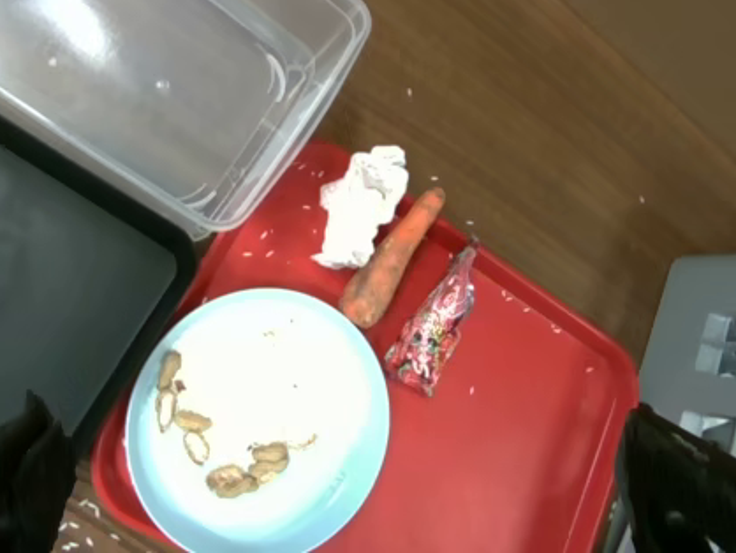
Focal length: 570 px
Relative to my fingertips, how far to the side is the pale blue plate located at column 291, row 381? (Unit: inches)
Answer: About 1.5 in left, I think.
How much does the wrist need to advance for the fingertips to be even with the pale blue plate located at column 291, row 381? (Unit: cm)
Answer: Estimated 25.9 cm.
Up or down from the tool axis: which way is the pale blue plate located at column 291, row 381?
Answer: Move down.
